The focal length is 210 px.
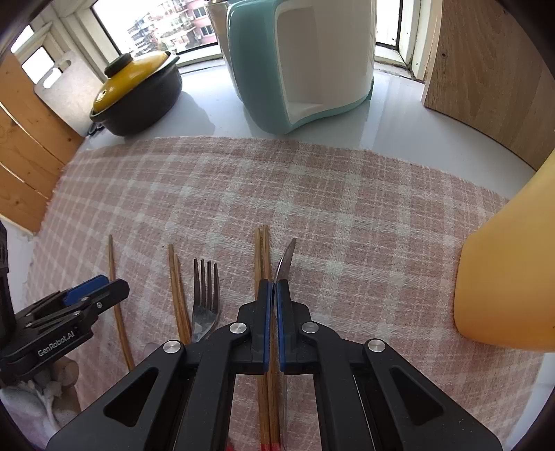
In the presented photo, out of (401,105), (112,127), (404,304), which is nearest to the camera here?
(404,304)

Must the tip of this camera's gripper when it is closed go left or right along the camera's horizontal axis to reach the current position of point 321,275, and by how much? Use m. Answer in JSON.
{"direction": "right", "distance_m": 0.033}

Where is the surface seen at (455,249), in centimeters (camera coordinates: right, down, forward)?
(15.2, 1.6, 13.0)

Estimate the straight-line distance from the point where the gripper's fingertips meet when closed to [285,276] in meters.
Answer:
0.020

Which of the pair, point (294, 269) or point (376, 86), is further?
point (376, 86)

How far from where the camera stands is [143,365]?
49mm

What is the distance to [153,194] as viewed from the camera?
20.1 centimetres

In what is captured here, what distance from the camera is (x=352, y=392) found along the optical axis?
0.139 ft

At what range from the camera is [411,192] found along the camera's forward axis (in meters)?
0.155

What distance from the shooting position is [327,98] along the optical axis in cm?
16.7

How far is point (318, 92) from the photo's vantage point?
158mm

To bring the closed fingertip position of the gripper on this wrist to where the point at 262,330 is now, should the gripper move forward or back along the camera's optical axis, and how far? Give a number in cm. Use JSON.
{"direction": "back", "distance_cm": 5.2}

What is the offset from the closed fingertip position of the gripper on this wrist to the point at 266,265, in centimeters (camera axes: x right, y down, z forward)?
(-0.7, -1.1, 2.3)

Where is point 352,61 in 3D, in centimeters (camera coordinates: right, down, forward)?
(7.0, -15.0, 13.5)

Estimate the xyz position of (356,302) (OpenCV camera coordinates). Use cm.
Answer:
(5.7, 5.0, 13.5)

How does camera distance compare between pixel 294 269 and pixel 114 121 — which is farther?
pixel 114 121

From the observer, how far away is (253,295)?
0.488 ft

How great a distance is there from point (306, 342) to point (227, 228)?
0.391 feet

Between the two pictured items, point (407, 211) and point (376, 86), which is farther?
point (376, 86)

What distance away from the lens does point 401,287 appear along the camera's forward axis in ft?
0.431

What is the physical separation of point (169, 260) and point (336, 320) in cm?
14.3

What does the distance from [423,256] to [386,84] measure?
24.2 centimetres

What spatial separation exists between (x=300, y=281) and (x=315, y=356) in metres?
0.084

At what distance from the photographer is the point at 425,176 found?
15.7cm

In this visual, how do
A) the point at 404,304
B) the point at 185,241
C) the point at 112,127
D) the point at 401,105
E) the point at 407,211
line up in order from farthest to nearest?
the point at 112,127 → the point at 401,105 → the point at 185,241 → the point at 407,211 → the point at 404,304

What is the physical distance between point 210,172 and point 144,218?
0.085 m

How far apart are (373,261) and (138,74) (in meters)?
0.347
